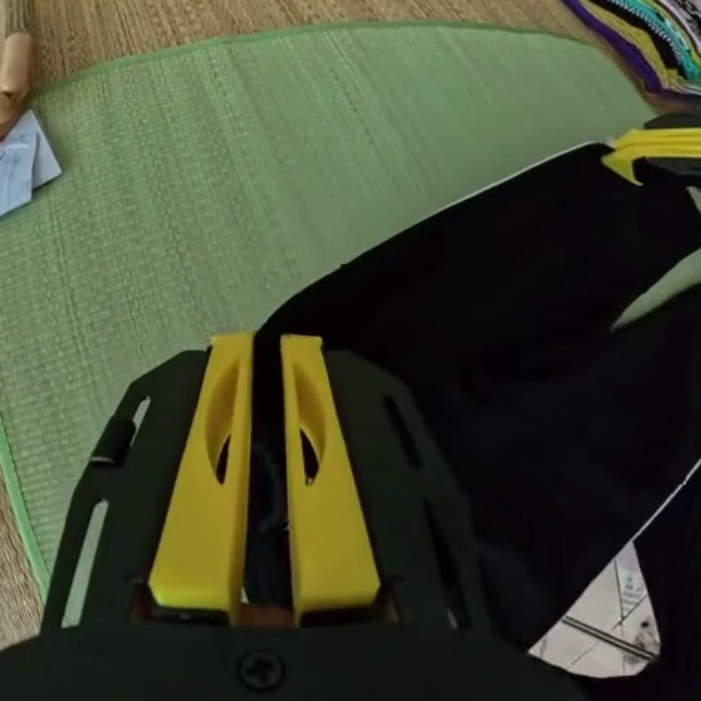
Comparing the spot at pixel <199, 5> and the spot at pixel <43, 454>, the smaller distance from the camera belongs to the spot at pixel <43, 454>.
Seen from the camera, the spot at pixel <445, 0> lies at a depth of 0.621 meters.
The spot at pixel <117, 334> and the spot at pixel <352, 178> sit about 0.310 meters from each other.
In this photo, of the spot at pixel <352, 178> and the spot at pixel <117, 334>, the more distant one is the spot at pixel <352, 178>.
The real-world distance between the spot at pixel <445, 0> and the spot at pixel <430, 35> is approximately 0.147 meters.
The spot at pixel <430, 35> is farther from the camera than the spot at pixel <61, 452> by 0.262 meters.
